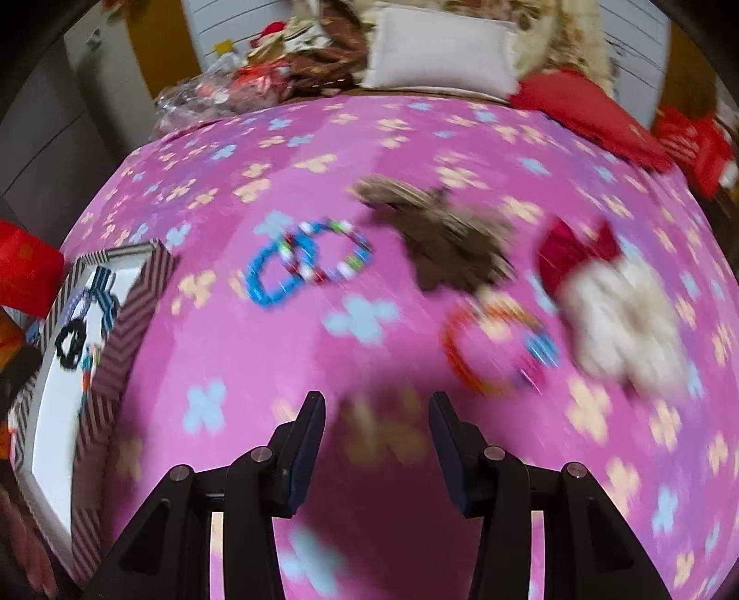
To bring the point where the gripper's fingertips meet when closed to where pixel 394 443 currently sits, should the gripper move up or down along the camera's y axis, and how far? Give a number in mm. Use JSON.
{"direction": "down", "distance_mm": 26}

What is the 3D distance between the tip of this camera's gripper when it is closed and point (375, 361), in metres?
0.042

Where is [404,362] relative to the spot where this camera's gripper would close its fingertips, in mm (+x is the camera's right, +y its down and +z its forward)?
(18, -16, 37)

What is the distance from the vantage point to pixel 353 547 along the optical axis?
11.7cm

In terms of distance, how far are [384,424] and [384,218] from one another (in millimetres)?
165

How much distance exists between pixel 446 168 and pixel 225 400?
295mm

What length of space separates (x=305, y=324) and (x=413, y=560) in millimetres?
158

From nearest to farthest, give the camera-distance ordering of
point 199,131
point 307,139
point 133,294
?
point 133,294 → point 307,139 → point 199,131

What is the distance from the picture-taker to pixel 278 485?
0.067 metres

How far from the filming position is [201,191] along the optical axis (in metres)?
0.296

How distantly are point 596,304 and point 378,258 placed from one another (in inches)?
6.13

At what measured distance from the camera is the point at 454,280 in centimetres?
17.6

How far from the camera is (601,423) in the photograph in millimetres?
132

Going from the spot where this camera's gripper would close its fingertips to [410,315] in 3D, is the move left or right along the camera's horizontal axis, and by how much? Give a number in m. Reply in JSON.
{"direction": "right", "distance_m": 0.023}

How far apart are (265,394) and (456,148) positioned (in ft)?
1.090

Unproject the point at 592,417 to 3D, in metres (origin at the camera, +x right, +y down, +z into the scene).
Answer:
(0.140, 0.058, 0.135)

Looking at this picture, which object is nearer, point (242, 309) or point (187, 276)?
point (242, 309)

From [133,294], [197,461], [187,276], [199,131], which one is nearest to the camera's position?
[197,461]

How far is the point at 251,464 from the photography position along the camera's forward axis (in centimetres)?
6.9

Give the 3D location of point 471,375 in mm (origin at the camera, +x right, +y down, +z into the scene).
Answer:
(58, 28, 158)

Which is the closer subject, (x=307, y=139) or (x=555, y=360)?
(x=555, y=360)

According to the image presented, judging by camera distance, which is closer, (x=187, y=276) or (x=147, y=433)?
(x=147, y=433)

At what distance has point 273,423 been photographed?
0.154 meters

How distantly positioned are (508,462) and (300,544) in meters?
0.122

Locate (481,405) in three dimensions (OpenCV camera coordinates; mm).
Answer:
(62, 44, 149)

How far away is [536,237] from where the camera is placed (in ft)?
0.682

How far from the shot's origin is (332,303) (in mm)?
190
